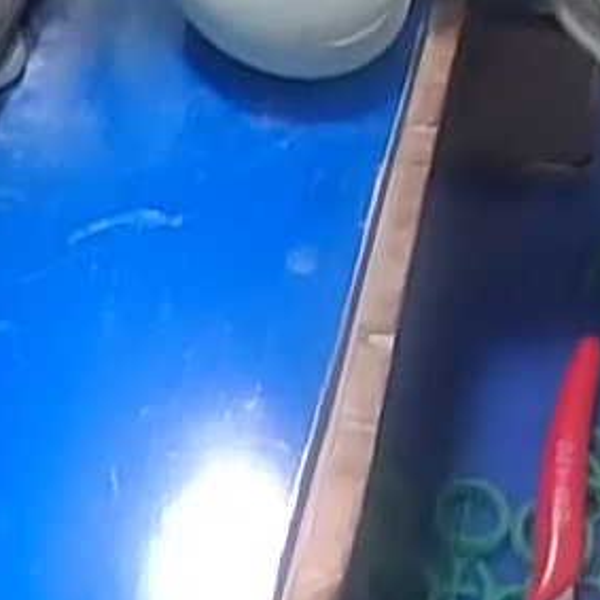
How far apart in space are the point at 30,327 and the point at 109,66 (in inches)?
2.99

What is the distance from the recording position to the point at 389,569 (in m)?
0.378

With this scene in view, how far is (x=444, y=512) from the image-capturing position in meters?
0.394

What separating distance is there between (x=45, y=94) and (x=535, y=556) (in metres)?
0.199

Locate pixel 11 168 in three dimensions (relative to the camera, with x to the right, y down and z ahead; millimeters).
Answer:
(-68, -31, 294)

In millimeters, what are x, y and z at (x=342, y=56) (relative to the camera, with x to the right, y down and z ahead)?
(10, -56, 292)

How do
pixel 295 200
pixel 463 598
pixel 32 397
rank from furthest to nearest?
pixel 463 598
pixel 295 200
pixel 32 397

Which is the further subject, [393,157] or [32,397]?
[393,157]

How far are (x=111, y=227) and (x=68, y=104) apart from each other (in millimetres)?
40

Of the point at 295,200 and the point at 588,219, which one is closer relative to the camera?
the point at 295,200

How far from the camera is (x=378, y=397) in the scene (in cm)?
26.6

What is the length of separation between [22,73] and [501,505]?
0.644 ft

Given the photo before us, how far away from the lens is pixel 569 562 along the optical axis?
375 millimetres

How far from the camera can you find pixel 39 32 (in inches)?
12.53

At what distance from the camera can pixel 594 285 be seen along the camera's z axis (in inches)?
17.65

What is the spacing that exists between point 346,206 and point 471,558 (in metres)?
0.143

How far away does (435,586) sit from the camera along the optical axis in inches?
14.83

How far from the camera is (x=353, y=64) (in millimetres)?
297

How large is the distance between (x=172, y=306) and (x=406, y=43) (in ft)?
0.289

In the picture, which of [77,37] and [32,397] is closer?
[32,397]

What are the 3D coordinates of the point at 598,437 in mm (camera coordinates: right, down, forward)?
(96, 45, 407)

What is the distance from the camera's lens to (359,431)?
26.1 cm

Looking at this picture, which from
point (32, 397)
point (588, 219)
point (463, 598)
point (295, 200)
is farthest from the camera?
point (588, 219)
